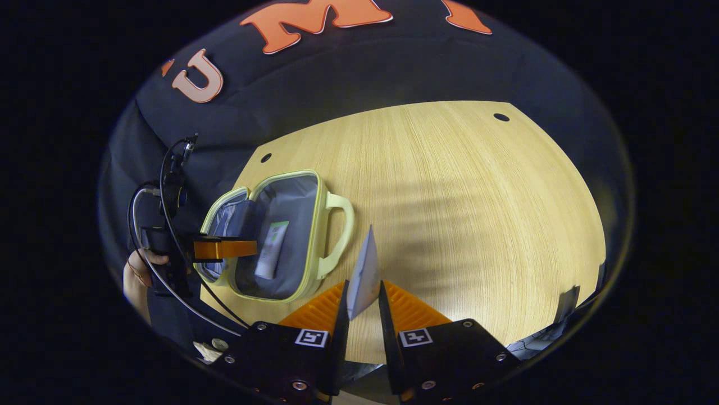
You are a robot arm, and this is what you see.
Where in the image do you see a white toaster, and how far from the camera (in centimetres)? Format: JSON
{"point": null, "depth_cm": null}
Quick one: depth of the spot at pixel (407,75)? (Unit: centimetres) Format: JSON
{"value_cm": 37.9}
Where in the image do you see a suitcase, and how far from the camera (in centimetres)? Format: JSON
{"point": [323, 225], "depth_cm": 29.8}
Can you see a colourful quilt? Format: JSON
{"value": false}
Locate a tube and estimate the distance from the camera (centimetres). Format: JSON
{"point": [271, 247], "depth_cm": 33.9}
